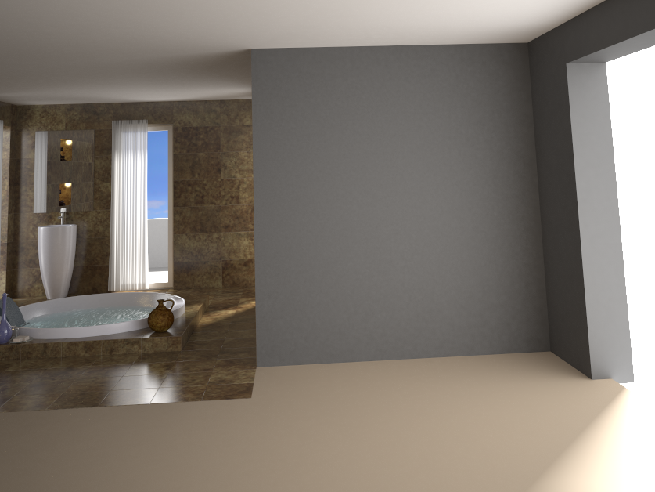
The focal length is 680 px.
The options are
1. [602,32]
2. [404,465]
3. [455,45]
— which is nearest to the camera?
[404,465]

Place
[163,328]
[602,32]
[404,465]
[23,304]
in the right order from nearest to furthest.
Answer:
1. [404,465]
2. [602,32]
3. [163,328]
4. [23,304]

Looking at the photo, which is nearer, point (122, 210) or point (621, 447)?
point (621, 447)

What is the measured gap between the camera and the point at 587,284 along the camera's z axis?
493 centimetres

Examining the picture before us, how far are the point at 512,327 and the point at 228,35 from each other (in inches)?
126

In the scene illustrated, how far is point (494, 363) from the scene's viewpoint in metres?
5.46

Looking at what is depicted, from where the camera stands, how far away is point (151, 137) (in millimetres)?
24100

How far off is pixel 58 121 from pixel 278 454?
6.65 meters

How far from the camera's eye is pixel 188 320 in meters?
6.81

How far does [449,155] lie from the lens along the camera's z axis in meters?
5.53

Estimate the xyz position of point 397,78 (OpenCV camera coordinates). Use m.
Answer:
(0.58, -1.35, 5.44)

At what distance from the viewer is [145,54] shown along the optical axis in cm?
546

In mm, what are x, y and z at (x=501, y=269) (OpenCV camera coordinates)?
(1402, 181, 5650)

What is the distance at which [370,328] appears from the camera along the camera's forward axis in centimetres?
564

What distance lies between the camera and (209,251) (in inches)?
367

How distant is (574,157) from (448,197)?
1.10m

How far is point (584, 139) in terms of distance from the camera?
4.82 meters

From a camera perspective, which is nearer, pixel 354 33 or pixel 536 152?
pixel 354 33

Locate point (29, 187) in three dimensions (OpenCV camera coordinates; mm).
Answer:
(-3953, -768, 9093)

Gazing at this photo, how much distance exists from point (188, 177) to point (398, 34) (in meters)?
4.92

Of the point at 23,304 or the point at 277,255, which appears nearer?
the point at 277,255

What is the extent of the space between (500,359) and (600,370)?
789 mm

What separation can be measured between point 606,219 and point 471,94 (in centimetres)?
144
